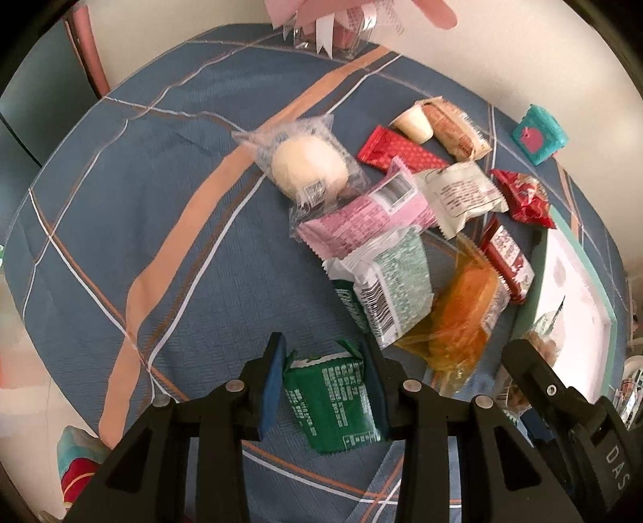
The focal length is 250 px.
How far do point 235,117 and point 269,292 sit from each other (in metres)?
0.20

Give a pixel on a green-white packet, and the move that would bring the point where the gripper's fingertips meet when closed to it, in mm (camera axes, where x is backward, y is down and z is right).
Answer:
[388,285], offset (-13, -29, 40)

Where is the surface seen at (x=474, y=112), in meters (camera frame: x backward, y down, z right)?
(-0.278, -0.267, 0.252)

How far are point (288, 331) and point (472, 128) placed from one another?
291mm

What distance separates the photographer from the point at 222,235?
187mm

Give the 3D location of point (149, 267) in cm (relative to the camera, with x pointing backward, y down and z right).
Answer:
(-17.3, -0.7, -14.5)

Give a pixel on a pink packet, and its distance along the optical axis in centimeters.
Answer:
(361, 219), 16.5 centimeters

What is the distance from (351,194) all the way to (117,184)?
25.5 centimetres

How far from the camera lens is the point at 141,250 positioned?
0.580ft

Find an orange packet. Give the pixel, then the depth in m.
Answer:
(462, 318), 0.140 m

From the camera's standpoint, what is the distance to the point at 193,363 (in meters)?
0.16

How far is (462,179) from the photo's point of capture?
19.1 centimetres

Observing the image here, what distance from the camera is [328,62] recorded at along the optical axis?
0.28m

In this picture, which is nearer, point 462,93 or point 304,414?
point 304,414

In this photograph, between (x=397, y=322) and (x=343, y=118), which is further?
(x=343, y=118)

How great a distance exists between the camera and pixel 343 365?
109 millimetres

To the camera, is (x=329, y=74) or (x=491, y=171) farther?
(x=329, y=74)

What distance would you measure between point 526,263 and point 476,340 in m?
0.12

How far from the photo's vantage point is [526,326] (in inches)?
6.18

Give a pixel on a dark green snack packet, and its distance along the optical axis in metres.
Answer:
[331,402], 0.107 metres

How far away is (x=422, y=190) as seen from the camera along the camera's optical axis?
0.20 m
